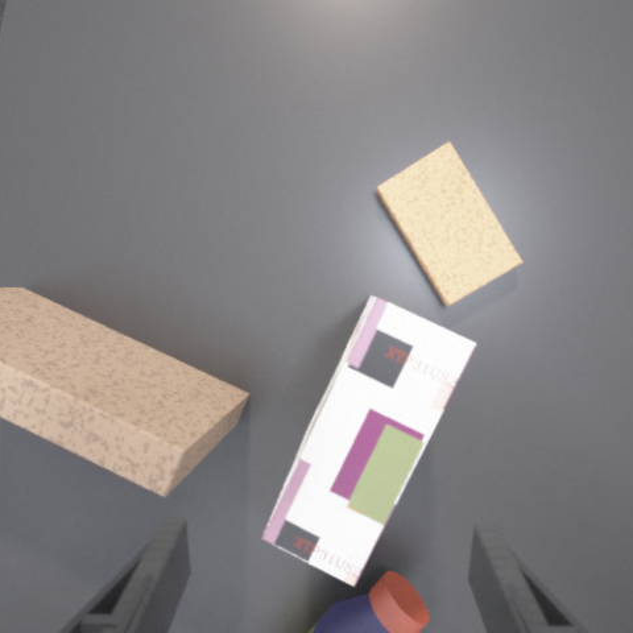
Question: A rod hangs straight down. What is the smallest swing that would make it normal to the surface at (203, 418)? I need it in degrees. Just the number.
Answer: 90

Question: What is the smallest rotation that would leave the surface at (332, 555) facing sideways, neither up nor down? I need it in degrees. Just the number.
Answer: 90

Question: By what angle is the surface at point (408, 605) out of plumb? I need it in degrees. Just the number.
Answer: 1

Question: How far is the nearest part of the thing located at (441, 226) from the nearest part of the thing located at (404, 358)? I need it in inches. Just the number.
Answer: 0.6

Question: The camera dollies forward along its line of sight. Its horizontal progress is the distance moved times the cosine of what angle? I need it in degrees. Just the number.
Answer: 83

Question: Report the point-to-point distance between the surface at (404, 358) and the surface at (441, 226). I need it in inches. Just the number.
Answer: 4.8

